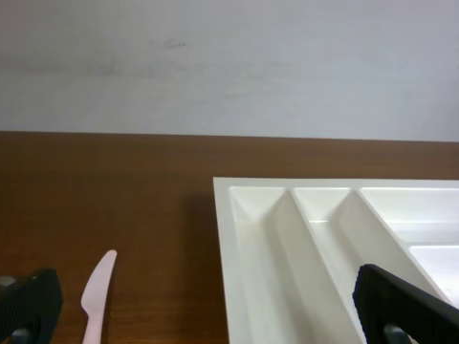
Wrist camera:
1. From fingertips to the knife at (x=98, y=285), what's the distance, in centimeters? No need to be exact.
The knife at (x=98, y=285) is located 23cm from the end effector's fingertips.
